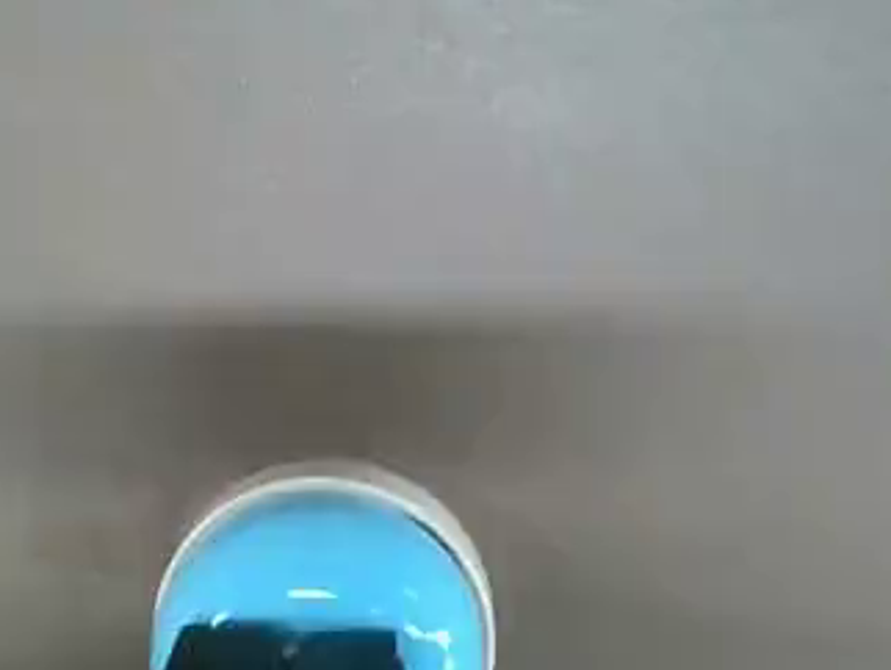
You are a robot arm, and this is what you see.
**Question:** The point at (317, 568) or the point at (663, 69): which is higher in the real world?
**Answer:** the point at (317, 568)

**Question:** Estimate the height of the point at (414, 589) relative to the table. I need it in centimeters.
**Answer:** 2.8 centimeters

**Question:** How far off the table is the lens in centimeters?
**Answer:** 19.5 centimeters

